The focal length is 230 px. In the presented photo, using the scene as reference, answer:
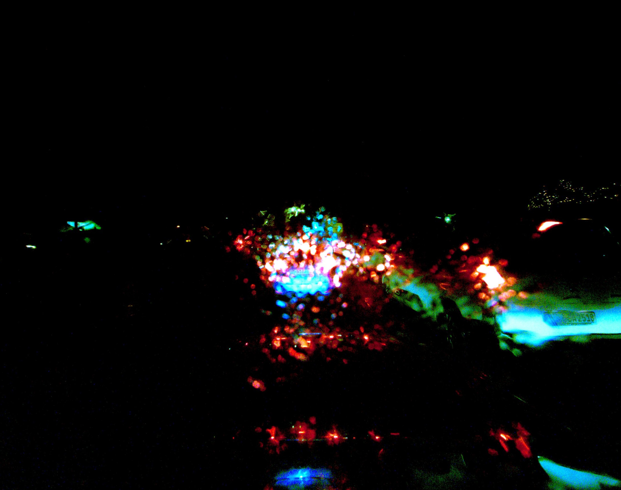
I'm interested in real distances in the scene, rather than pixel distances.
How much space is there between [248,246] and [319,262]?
124 ft

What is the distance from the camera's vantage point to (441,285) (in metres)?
3.42

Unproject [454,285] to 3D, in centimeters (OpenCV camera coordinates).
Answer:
(189, 55, 314)

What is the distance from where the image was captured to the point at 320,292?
18.6 feet

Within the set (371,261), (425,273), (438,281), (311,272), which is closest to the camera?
(438,281)

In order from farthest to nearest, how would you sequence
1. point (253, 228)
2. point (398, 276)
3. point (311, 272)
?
point (253, 228) → point (311, 272) → point (398, 276)

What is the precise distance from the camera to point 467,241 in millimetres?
2975

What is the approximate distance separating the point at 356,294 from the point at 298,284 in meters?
2.31

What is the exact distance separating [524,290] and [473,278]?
0.49m

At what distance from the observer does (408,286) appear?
464cm

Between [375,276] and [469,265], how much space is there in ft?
23.1

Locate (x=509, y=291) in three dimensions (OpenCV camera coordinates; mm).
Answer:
(2188, 535, 2609)

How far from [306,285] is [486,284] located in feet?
12.2

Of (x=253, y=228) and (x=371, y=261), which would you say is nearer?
(x=371, y=261)

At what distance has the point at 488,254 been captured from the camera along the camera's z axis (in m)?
2.73

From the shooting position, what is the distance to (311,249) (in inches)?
232

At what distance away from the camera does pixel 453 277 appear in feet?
10.4

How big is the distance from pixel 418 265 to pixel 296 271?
275 centimetres

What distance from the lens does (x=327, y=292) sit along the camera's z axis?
5655 millimetres

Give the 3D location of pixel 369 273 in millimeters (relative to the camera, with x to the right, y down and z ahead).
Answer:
(2336, 1274, 9959)

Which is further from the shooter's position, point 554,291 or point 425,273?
point 425,273

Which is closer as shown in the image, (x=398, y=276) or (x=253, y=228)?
(x=398, y=276)

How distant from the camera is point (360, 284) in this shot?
888 cm
